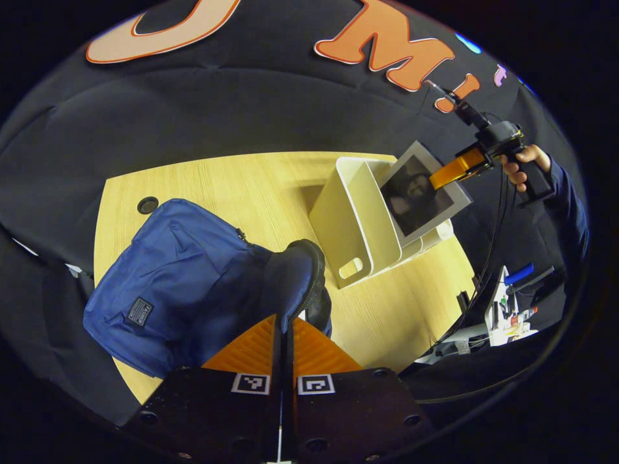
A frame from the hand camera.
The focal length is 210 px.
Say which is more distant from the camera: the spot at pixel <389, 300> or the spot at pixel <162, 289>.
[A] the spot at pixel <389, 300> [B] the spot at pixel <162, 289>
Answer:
[A] the spot at pixel <389, 300>
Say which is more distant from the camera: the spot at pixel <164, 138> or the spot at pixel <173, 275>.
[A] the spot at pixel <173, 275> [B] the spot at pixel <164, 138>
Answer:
[B] the spot at pixel <164, 138>
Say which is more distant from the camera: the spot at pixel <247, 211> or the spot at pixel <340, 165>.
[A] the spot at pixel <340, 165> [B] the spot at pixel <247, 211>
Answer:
[B] the spot at pixel <247, 211>
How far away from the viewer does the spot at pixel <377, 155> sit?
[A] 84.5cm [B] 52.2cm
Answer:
[A] 84.5cm
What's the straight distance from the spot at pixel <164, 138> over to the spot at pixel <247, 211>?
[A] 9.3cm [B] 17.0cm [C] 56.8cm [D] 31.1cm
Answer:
[D] 31.1cm
